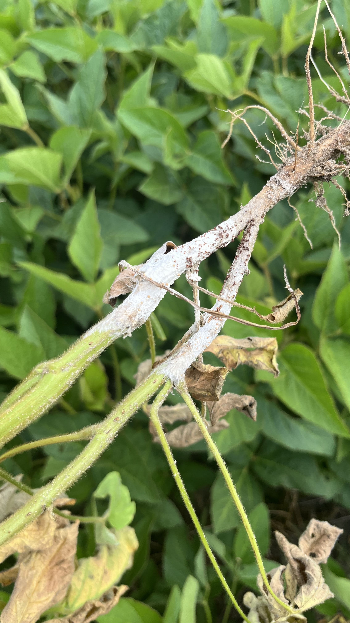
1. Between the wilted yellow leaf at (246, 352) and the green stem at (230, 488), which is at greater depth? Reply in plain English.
the wilted yellow leaf
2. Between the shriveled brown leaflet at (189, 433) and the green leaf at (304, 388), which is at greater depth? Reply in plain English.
the green leaf
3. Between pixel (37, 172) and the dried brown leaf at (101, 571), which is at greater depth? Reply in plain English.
pixel (37, 172)
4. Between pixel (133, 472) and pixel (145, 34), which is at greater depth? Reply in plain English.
pixel (145, 34)
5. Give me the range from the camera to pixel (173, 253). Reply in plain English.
Around 0.152 m.
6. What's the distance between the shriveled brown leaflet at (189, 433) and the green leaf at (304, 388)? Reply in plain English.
Roughly 0.068 m.
